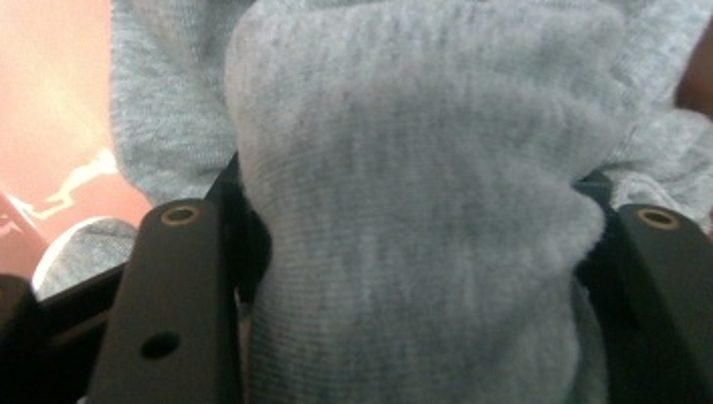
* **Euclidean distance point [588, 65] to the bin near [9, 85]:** 16 centimeters.
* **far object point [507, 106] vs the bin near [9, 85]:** The bin near [9, 85].
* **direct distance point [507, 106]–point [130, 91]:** 8 centimeters.
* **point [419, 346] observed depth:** 7 centimeters.
